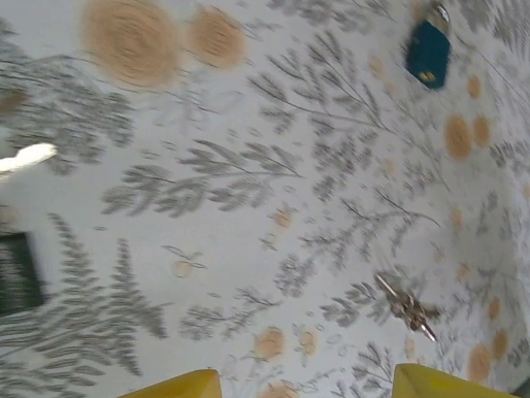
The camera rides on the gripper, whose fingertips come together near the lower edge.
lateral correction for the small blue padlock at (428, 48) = right
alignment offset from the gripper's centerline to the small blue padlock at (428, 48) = right 9.0 centimetres, then up 7.0 centimetres
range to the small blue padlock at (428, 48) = 29.1 centimetres
